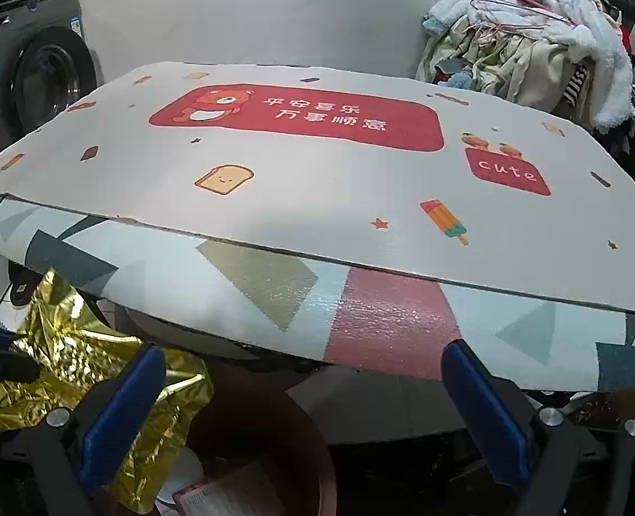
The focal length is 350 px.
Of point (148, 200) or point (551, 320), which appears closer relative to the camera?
point (551, 320)

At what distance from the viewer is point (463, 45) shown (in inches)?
34.59

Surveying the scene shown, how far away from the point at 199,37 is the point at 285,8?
339 mm

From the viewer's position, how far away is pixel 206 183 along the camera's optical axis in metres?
0.280

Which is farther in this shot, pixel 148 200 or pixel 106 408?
pixel 148 200

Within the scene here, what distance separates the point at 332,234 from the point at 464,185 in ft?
0.475

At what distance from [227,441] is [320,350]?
34.2cm

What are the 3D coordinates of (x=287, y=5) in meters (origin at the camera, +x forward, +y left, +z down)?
(0.988, 0.097, -0.899)

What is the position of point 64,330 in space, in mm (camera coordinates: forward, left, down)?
(155, 144, 42)

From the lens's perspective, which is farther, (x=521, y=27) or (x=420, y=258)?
(x=521, y=27)

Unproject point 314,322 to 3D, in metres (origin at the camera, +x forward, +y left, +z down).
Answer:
(0.194, 0.001, 0.036)

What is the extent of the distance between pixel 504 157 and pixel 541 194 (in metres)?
0.073

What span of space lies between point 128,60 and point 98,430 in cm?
147.9

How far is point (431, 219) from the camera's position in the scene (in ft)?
0.829

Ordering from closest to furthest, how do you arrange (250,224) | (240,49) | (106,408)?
(106,408) → (250,224) → (240,49)

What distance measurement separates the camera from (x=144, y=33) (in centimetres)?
99.9

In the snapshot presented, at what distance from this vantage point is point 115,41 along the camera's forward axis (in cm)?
99.8

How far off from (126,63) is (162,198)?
1.262 meters

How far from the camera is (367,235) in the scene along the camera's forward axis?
0.778ft

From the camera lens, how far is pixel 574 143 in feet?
1.380

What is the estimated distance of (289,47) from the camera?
1.107 metres

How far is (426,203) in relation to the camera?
267 millimetres

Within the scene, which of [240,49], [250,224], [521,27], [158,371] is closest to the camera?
[158,371]
